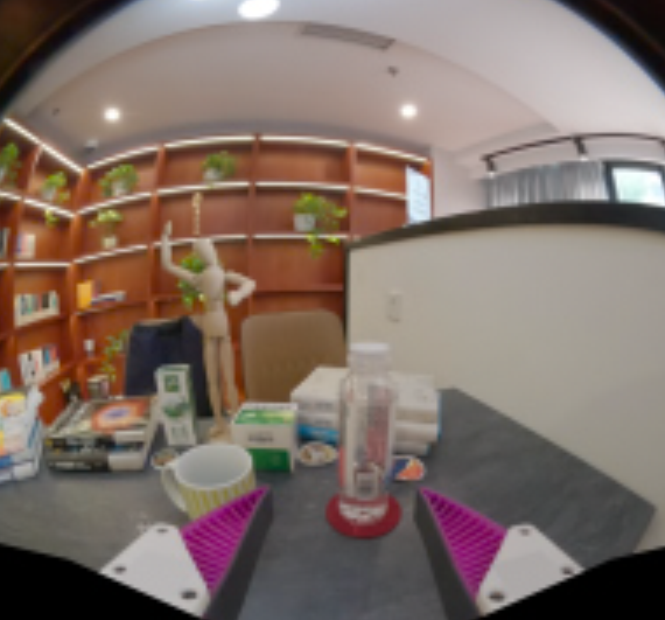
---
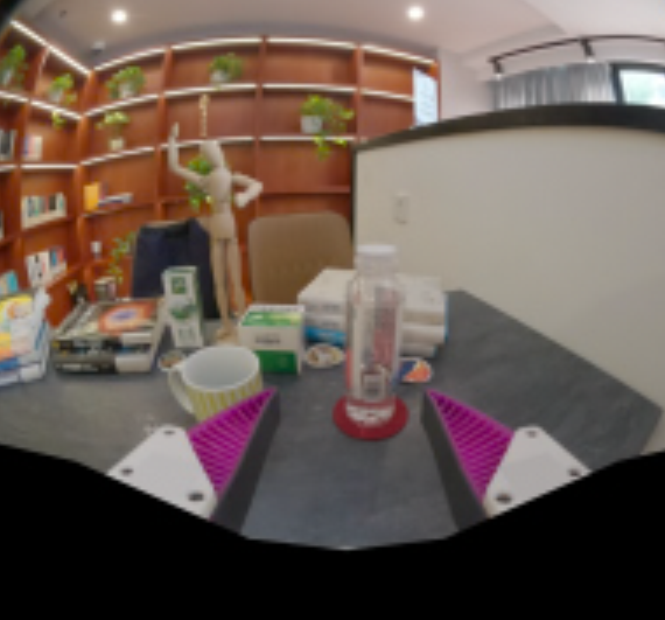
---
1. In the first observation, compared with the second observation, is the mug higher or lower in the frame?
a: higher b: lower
b
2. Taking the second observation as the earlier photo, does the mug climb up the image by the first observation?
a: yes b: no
b
